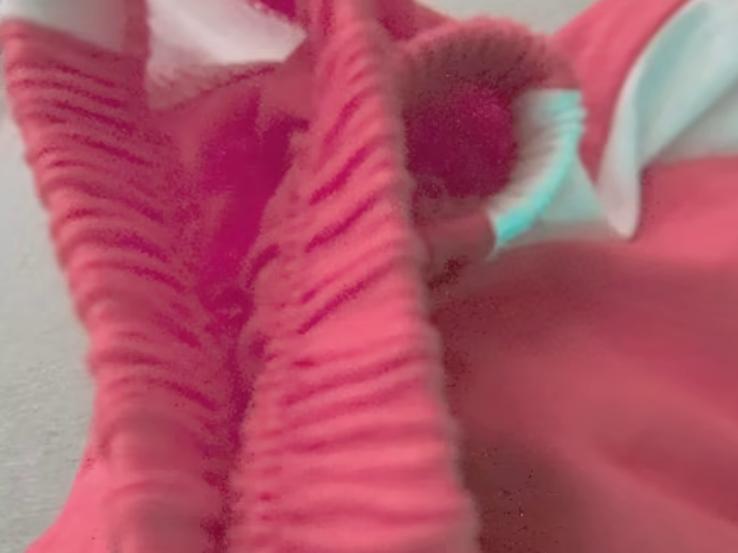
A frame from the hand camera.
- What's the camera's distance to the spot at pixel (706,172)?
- In camera coordinates, the spot at pixel (706,172) has a depth of 4.4 inches.
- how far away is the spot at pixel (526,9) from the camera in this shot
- The distance from the camera to the spot at pixel (526,9) comes out to 10.0 inches.
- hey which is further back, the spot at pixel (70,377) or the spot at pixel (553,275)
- Between the spot at pixel (553,275) and the spot at pixel (70,377), the one that lies farther from the camera is the spot at pixel (70,377).
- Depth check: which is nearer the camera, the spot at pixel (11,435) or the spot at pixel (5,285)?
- In this photo, of the spot at pixel (11,435) and the spot at pixel (5,285), the one closer to the camera is the spot at pixel (11,435).
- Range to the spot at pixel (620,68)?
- The spot at pixel (620,68) is at a depth of 4.6 inches.
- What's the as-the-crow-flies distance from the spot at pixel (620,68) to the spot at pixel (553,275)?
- The real-world distance between the spot at pixel (620,68) and the spot at pixel (553,275) is approximately 1.3 inches.
